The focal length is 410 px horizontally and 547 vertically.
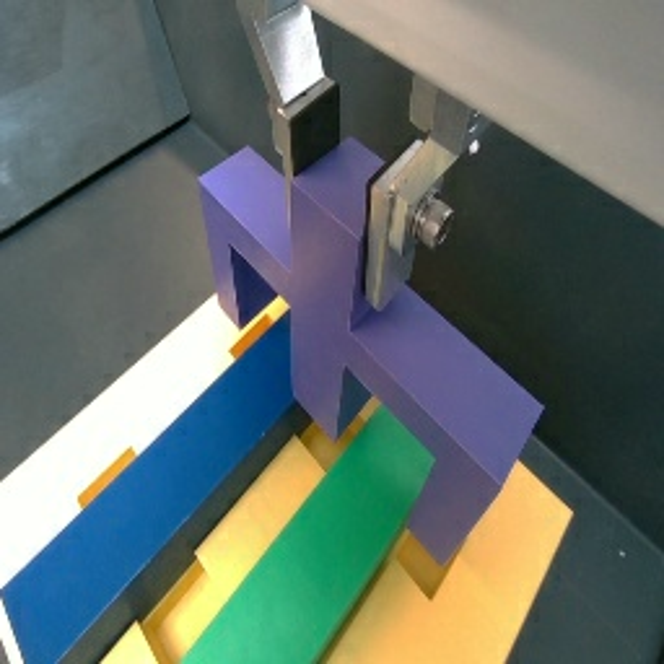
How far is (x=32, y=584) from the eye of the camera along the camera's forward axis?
17.0cm

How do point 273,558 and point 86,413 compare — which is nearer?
point 273,558

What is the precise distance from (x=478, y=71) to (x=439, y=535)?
138 millimetres

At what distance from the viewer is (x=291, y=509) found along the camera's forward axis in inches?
8.39

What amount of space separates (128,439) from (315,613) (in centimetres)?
13.3

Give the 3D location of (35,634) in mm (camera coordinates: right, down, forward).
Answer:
(-117, 92, 162)

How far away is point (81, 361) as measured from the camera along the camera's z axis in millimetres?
319

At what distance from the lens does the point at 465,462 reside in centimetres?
13.1

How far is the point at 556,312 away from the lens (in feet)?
0.852

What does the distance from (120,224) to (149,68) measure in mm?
149

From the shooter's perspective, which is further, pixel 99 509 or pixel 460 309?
pixel 460 309

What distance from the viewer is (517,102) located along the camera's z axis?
6.7 cm

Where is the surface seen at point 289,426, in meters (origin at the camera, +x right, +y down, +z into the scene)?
(-0.019, 0.039, 0.222)

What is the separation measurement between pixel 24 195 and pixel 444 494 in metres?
0.433

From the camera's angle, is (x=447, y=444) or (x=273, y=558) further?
(x=273, y=558)

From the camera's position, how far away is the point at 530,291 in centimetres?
26.7

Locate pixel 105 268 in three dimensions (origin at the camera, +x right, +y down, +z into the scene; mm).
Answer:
(-199, -43, 364)

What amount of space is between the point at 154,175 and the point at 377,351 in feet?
1.204

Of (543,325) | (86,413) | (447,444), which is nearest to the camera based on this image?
(447,444)

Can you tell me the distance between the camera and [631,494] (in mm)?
259

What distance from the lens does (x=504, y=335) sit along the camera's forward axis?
0.289m

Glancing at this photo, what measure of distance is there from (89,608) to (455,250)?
0.875ft

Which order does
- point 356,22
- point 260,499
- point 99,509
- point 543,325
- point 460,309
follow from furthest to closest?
point 460,309 → point 543,325 → point 260,499 → point 99,509 → point 356,22
